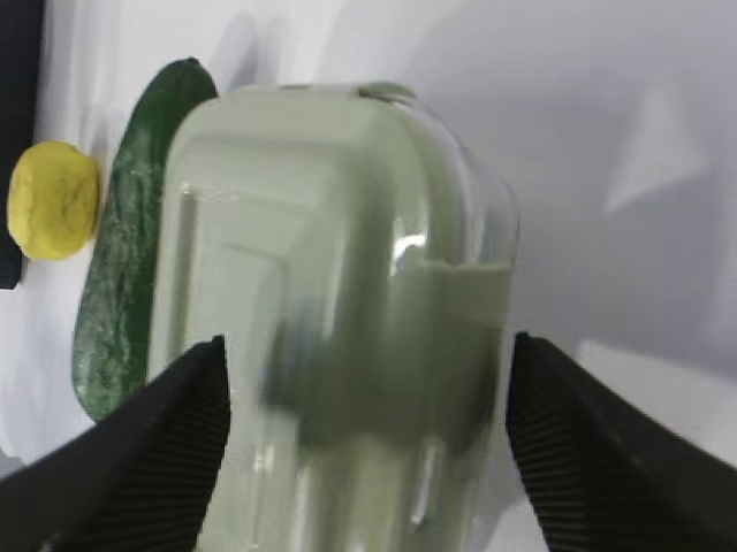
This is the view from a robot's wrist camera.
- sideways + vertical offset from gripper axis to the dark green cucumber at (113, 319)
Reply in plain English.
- To line the gripper up with the dark green cucumber at (113, 319) in its own frame, it should move 106 mm left and 52 mm down.
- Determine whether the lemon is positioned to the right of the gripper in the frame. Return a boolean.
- false
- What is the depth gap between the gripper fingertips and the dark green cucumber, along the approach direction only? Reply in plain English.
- In the pointing direction, the distance still to close between the jaws and the dark green cucumber is 113 mm.
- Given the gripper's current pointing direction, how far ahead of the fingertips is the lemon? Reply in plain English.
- The fingertips would draw level with the lemon after a forward move of 208 mm.
